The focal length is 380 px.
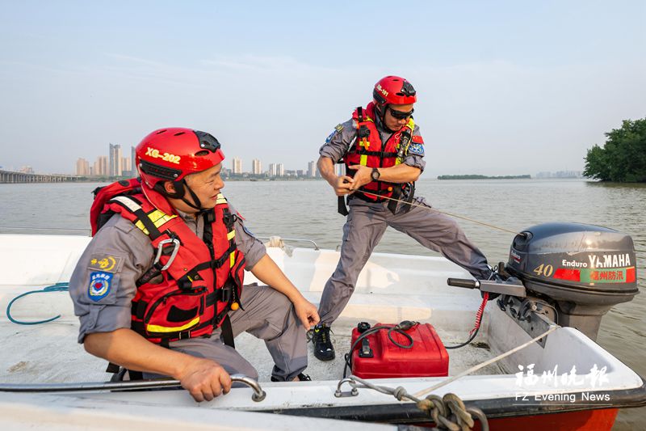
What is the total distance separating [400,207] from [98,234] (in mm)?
2069

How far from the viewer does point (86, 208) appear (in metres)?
15.2

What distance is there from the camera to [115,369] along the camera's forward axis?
1.63 metres

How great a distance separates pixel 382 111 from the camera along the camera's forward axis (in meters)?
2.88

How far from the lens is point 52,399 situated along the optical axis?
1269mm

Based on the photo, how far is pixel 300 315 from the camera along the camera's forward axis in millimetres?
2045

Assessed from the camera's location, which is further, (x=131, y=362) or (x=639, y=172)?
(x=639, y=172)

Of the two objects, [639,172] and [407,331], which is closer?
[407,331]

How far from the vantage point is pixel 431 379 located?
1.58 metres

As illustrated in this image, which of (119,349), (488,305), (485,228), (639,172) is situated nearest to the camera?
(119,349)

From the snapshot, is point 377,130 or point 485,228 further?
point 485,228

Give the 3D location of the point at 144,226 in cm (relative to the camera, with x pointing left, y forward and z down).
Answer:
(71, 153, 4)

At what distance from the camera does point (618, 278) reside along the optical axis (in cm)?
224

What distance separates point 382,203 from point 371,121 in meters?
0.63

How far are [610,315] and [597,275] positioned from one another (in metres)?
2.58

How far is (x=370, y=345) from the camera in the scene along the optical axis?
2.17 metres

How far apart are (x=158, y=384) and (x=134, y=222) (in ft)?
2.02

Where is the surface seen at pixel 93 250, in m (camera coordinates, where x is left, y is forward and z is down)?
(0.84, 1.41, 0.13)

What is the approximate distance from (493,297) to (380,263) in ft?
4.08

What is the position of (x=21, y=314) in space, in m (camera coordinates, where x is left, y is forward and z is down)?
(2.58, 3.29, 0.84)

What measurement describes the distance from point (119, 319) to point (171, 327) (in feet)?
0.98

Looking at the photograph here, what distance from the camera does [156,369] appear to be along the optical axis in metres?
1.39

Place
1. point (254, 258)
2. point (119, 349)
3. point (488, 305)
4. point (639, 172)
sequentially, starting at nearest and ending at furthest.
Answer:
point (119, 349) → point (254, 258) → point (488, 305) → point (639, 172)
